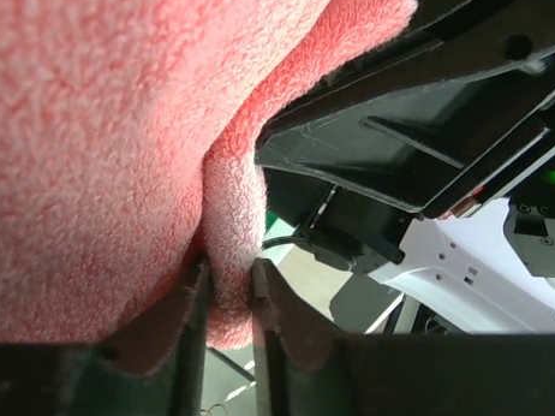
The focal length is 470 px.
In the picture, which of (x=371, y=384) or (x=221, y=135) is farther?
(x=221, y=135)

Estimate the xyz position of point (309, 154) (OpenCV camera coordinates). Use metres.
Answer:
(0.010, -0.017, 0.147)

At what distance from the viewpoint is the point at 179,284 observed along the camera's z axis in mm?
120

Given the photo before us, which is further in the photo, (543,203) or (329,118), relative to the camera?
(543,203)

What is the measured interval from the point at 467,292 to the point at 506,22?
1.063ft

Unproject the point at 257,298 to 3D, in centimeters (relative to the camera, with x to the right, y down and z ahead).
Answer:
(-0.4, 2.0, 10.2)

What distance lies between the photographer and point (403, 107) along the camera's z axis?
150 millimetres

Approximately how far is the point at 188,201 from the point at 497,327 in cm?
38.2

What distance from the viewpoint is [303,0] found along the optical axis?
0.110 metres

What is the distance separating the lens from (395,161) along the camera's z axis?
0.561 ft

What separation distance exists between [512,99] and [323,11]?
0.074 meters

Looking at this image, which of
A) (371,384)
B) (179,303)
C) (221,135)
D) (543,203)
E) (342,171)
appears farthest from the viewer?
(543,203)

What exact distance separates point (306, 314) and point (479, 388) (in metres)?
0.060

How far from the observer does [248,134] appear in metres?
0.124

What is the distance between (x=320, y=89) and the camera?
134 mm

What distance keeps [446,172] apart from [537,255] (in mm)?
137

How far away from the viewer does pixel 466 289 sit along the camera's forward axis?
0.420 metres

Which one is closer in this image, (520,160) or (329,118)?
(329,118)

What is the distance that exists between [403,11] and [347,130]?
3.6 cm

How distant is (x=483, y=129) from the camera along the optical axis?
16.1 centimetres

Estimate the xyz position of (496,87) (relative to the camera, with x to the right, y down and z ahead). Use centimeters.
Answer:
(7.0, -3.9, 15.5)

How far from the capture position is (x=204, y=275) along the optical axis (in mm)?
122

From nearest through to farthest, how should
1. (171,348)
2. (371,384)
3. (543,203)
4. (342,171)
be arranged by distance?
(371,384)
(171,348)
(342,171)
(543,203)
